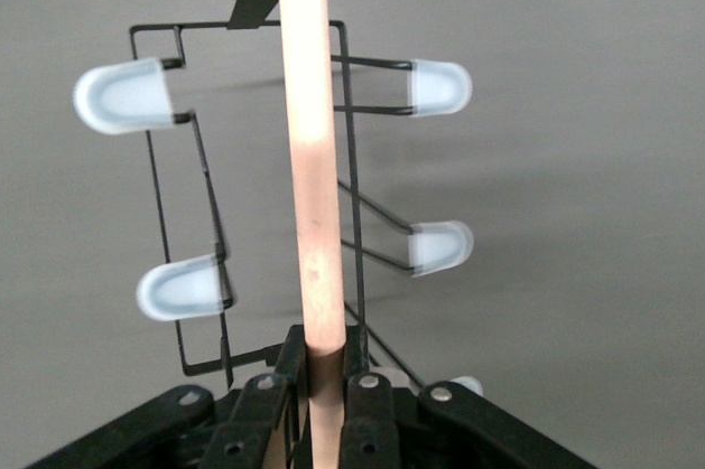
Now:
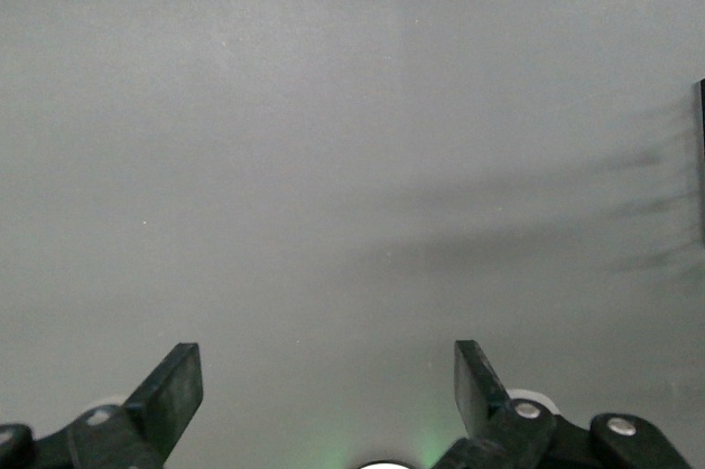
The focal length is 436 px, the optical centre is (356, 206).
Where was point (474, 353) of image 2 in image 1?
on the gripper
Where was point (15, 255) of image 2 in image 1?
[52, 278]
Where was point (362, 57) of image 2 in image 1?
[512, 43]
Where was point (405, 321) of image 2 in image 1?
[529, 367]
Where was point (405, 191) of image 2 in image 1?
[546, 211]
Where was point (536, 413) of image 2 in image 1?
on the gripper
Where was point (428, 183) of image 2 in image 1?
[575, 201]
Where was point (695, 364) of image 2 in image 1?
out of view
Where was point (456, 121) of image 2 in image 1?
[617, 127]
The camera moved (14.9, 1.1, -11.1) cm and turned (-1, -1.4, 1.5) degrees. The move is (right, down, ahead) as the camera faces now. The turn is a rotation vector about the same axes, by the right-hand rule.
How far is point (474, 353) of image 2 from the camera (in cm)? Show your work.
In image 1: it moves with the camera, so can't triangulate
Depth by eye ≈ 13.6 cm
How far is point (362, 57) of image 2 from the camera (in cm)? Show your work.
In image 1: (512, 43)
Lens distortion: small
Corrected for the turn = (512, 43) rotated by (1, 1.4, -1.5) degrees = (521, 29)
Parallax in x = 521 − 362 = 159 px
Pixels from centre = 521 − 356 = 165 px
Depth = (focal length × move right − pixels from centre × move ahead) ÷ parallax = (436 × 14.9 − 165 × (-11.1)) ÷ 159 = (6496.4 − (-1831.5)) ÷ 159 = 8327.9 ÷ 159 = 52.4 cm
